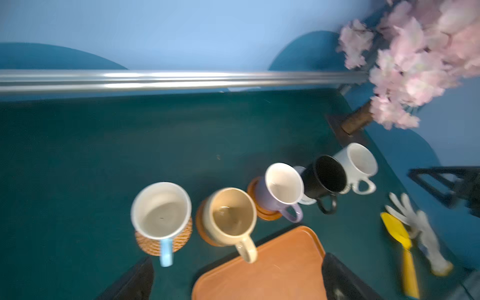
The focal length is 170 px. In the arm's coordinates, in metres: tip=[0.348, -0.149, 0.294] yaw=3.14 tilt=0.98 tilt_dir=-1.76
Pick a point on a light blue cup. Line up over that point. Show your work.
Light blue cup: at (170, 199)
Where the gripper would land: (200, 251)
Gap right in the image ≈ -0.064 m
Gap up in the image ≈ 0.076 m
Image right, in the arm's axes = (cos(yaw), sin(yaw)) = (cos(3.14), sin(3.14)) = (-1.000, 0.002)
Image up, in the arm's axes = (-sin(yaw), cos(yaw)) = (-0.002, -1.000)
Move = gap right · image right + gap up · image up = -0.064 · (-1.000, 0.002) + 0.076 · (-0.002, -1.000) = (0.064, -0.076) m
New position = tip + move = (0.348, -0.149) + (0.064, -0.076) = (0.412, -0.225) m
Distance to move = √(0.064² + (-0.076)²) = 0.099 m
Lined up already (within 0.02 m)? 0.099 ≥ 0.02, so no
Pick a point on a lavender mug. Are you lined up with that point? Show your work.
Lavender mug: at (279, 190)
Where the gripper would land: (200, 251)
Gap right in the image ≈ 0.164 m
Gap up in the image ≈ 0.116 m
Image right, in the arm's axes = (cos(yaw), sin(yaw)) = (cos(3.14), sin(3.14)) = (-1.000, 0.002)
Image up, in the arm's axes = (-sin(yaw), cos(yaw)) = (-0.002, -1.000)
Move = gap right · image right + gap up · image up = 0.164 · (-1.000, 0.002) + 0.116 · (-0.002, -1.000) = (-0.164, -0.116) m
New position = tip + move = (0.348, -0.149) + (-0.164, -0.116) = (0.184, -0.265) m
Distance to move = √((-0.164)² + (-0.116)²) = 0.201 m
Lined up (within 0.02 m)? 0.201 ≥ 0.02, so no
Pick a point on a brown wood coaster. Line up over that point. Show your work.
Brown wood coaster: at (149, 245)
Where the gripper would land: (200, 251)
Gap right in the image ≈ -0.096 m
Gap up in the image ≈ 0.010 m
Image right, in the arm's axes = (cos(yaw), sin(yaw)) = (cos(3.14), sin(3.14)) = (-1.000, 0.002)
Image up, in the arm's axes = (-sin(yaw), cos(yaw)) = (-0.002, -1.000)
Move = gap right · image right + gap up · image up = -0.096 · (-1.000, 0.002) + 0.010 · (-0.002, -1.000) = (0.096, -0.010) m
New position = tip + move = (0.348, -0.149) + (0.096, -0.010) = (0.444, -0.159) m
Distance to move = √(0.096² + (-0.010)²) = 0.097 m
Lined up already (within 0.02 m)? 0.097 ≥ 0.02, so no
